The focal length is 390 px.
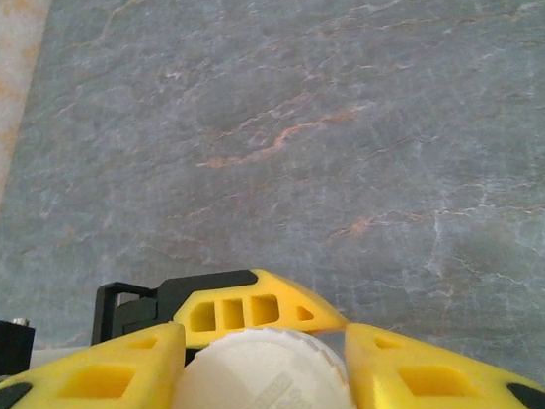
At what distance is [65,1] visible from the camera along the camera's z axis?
0.566m

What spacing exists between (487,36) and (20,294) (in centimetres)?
62.1

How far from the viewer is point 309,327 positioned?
13.6 centimetres

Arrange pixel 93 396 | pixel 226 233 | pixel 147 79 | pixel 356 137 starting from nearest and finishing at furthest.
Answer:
pixel 93 396 → pixel 356 137 → pixel 226 233 → pixel 147 79

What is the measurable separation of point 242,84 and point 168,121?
10.2cm

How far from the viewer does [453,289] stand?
0.291 m

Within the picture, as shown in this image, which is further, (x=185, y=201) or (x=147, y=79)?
(x=147, y=79)

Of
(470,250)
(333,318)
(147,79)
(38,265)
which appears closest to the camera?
(333,318)

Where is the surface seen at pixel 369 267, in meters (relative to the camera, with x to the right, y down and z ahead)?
(0.080, 0.052, 0.321)

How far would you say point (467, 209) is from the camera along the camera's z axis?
293 millimetres

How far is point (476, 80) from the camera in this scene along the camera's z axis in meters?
0.300

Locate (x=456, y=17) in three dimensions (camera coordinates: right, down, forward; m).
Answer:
(0.151, -0.153, 0.312)

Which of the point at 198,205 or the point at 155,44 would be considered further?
the point at 155,44

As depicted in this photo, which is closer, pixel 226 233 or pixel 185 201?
pixel 226 233

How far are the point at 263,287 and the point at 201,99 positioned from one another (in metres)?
0.324

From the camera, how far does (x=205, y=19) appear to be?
435 millimetres

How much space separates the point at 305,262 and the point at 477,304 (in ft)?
0.450

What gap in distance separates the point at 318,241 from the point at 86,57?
1.388ft

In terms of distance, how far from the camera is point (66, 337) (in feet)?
1.559

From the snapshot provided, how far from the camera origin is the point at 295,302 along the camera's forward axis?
5.49 inches

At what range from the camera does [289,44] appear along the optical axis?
380mm

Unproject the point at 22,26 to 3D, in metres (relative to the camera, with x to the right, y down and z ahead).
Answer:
(-0.402, -0.286, 0.602)

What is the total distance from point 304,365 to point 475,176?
26.4cm
